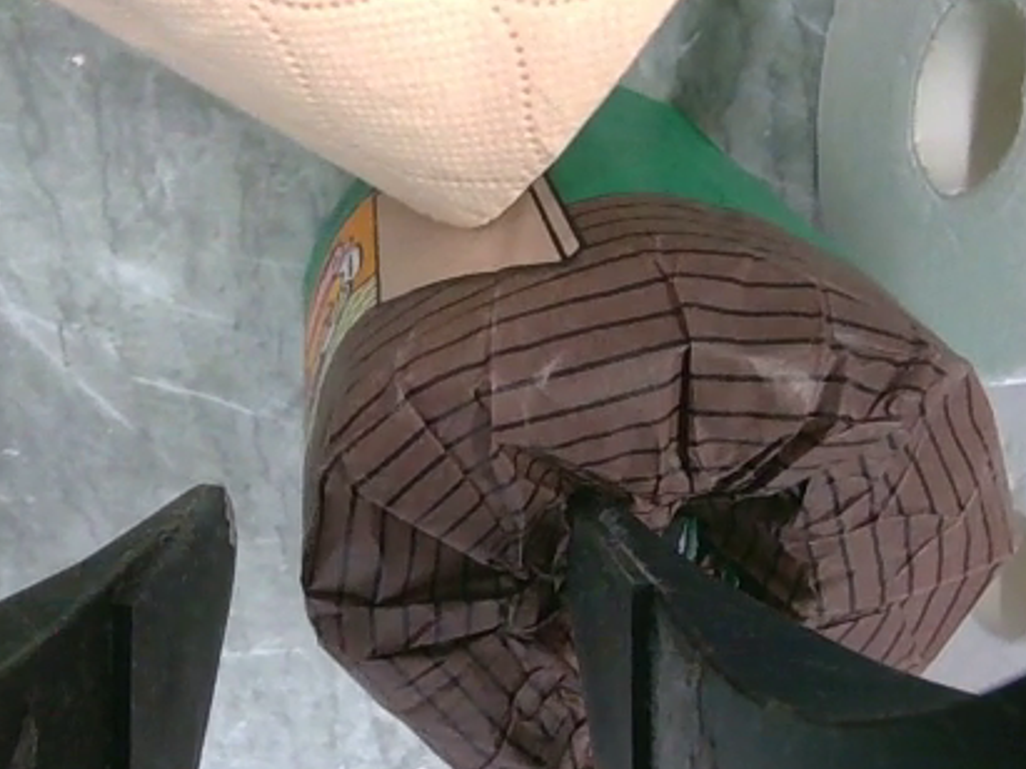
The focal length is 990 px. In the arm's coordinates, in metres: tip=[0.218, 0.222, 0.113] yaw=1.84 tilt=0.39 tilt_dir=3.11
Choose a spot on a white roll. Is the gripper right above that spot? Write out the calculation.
White roll: pixel (1022, 123)
Spot straight below the gripper: (417, 500)
Gap right in the image ≈ 0.112 m
Gap up in the image ≈ 0.045 m
Image right, in the arm's axes = (cos(yaw), sin(yaw)) = (cos(1.84), sin(1.84)) = (-0.266, 0.964)
Image up, in the arm's axes = (-sin(yaw), cos(yaw)) = (-0.964, -0.266)
Move = gap right * image right + gap up * image up = 0.112 * (-0.266, 0.964) + 0.045 * (-0.964, -0.266) = (-0.073, 0.096) m
Target = tip + move = (0.218, 0.222) + (-0.073, 0.096) = (0.145, 0.318) m
Distance to move = sqrt((-0.073)^2 + 0.096^2) = 0.121 m
Lined up (within 0.02 m)? 0.121 >= 0.02, so no
